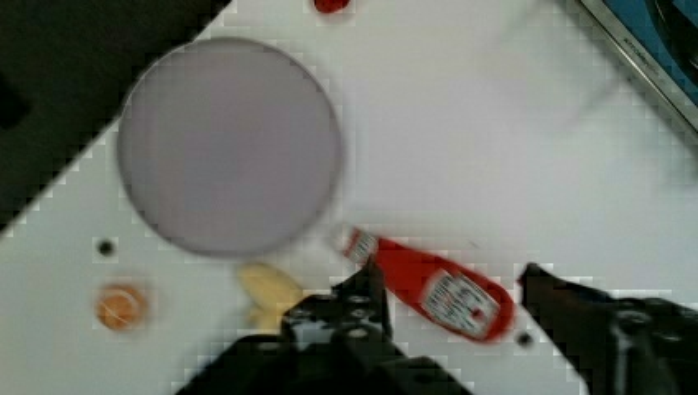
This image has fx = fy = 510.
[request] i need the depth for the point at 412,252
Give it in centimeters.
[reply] 54.3 centimeters
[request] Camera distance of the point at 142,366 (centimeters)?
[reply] 57.1 centimeters
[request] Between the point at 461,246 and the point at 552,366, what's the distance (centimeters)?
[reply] 16.9 centimeters
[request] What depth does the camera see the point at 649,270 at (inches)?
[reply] 22.8 inches
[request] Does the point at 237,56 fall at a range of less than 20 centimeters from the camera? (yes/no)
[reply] no
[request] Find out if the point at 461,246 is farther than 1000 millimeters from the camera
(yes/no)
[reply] no
